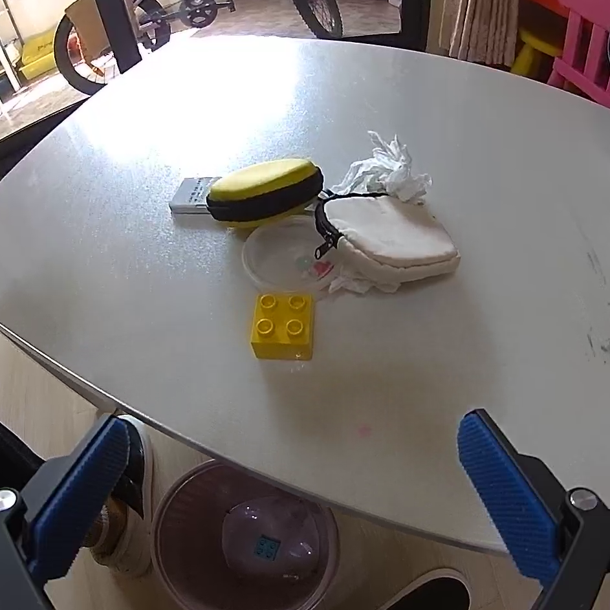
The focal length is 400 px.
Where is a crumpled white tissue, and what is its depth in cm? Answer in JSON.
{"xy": [383, 166], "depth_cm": 26.7}
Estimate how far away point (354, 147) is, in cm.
32.8
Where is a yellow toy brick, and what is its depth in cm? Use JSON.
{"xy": [283, 326], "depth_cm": 21.4}
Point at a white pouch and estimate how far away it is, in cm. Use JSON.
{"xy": [389, 245], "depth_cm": 21.3}
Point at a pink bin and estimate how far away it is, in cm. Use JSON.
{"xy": [244, 547], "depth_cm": 52.8}
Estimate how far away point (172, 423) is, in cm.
21.1
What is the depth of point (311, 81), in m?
0.41
